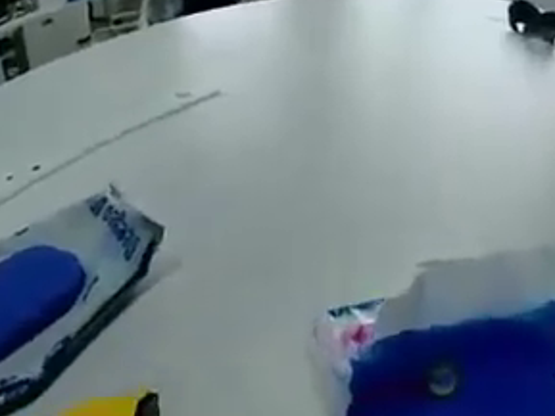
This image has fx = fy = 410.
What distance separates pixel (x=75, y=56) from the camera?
about 0.789 metres
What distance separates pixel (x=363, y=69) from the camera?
about 0.518 metres
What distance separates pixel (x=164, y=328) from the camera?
about 0.211 metres
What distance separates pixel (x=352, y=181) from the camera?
about 0.306 metres
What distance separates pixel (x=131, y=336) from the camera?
about 0.208 metres
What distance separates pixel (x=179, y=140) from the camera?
about 0.386 metres
